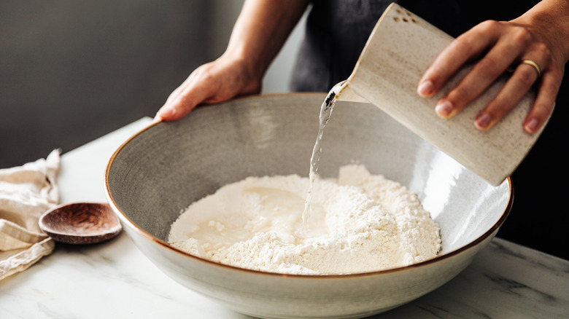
measured depth of the wooden spoon at (80, 223) (inches): 26.5
the wooden spoon at (80, 223) ↔ the ceramic pitcher at (417, 113) distance (inches): 13.2
